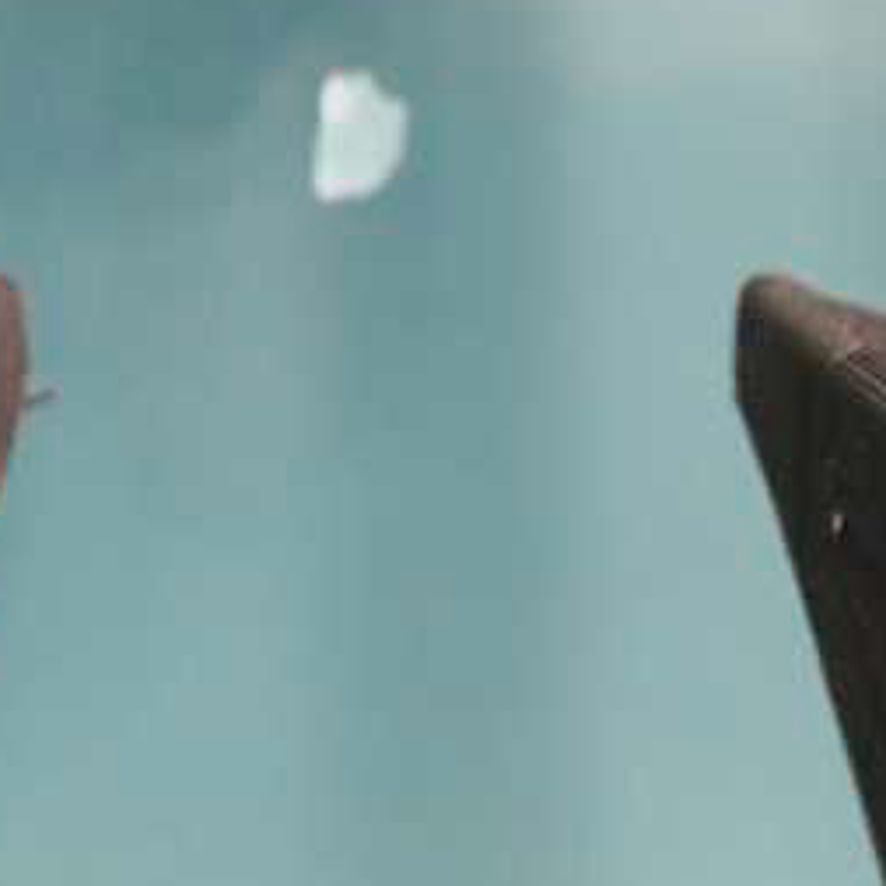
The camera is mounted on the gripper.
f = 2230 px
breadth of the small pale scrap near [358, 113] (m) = 0.012
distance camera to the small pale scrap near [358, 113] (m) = 0.312
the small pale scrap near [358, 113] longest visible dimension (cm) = 1.9
